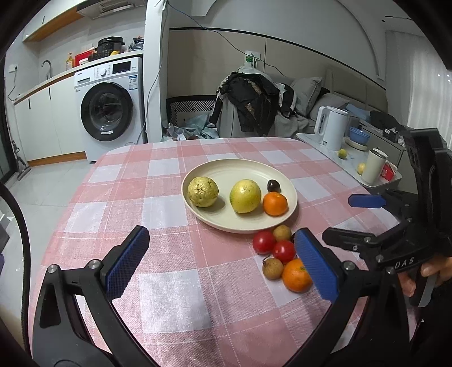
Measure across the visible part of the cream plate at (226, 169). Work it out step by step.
True span ≈ 19.2 cm
Edges: (182, 195), (297, 195)
Span in pixels = 297 - 182 = 115 px
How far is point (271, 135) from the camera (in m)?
1.205
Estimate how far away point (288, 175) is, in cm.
38.1
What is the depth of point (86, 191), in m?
0.285
